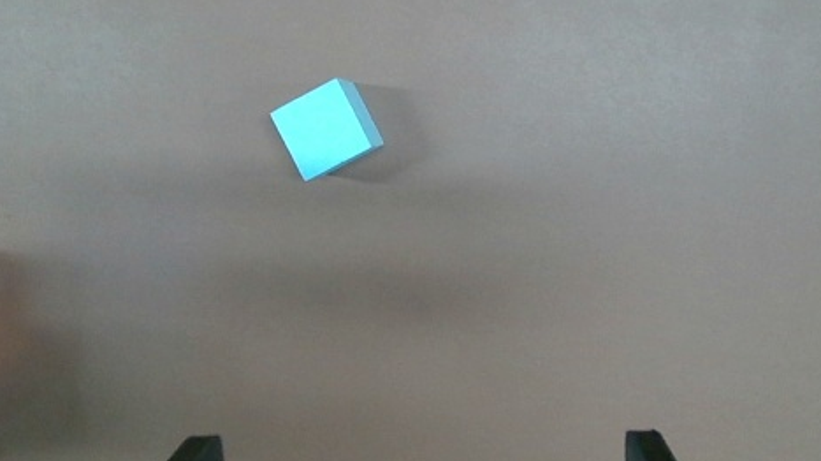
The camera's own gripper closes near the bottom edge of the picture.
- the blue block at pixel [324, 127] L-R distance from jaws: 10 cm left
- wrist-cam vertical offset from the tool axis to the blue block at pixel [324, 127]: 7 cm up
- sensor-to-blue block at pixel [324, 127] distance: 52 cm
